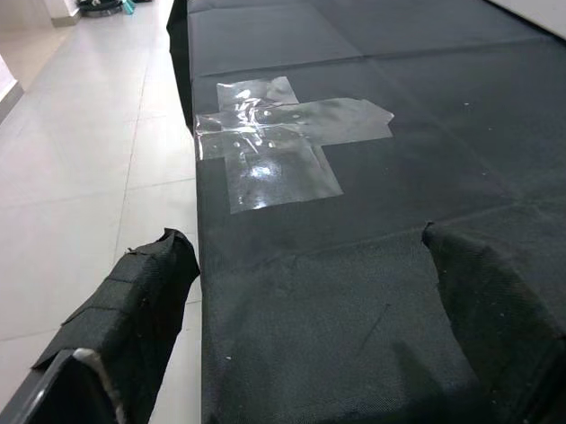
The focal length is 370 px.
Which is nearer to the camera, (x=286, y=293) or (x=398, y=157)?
(x=286, y=293)

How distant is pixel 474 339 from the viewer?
80 millimetres

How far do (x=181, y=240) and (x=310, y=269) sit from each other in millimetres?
79

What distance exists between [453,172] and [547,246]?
0.061 metres

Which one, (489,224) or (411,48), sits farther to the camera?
(411,48)

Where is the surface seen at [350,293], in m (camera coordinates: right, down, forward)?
(0.028, 0.034, 0.153)

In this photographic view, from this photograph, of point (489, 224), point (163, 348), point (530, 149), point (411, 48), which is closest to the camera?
point (163, 348)

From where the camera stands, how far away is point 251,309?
14.9cm

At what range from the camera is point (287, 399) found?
0.125 metres

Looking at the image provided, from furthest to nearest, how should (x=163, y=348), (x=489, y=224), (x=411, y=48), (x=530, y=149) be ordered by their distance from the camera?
(x=411, y=48) → (x=530, y=149) → (x=489, y=224) → (x=163, y=348)

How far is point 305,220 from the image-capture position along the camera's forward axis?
0.186 metres

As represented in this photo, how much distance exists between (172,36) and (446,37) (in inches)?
25.17

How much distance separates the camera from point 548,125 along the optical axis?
0.241 meters

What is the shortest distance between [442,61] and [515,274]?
308 mm

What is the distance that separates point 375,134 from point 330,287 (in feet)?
0.408

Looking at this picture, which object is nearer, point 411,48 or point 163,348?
point 163,348

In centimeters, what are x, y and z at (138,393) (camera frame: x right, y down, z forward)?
(-2.8, 3.5, 7.1)

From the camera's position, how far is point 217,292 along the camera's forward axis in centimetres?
15.8

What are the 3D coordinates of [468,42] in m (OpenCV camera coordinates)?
(0.178, -0.162, 0.355)

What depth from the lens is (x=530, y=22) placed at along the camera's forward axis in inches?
15.54

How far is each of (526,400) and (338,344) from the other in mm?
77

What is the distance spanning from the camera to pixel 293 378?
129mm

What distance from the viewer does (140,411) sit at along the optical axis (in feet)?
0.240
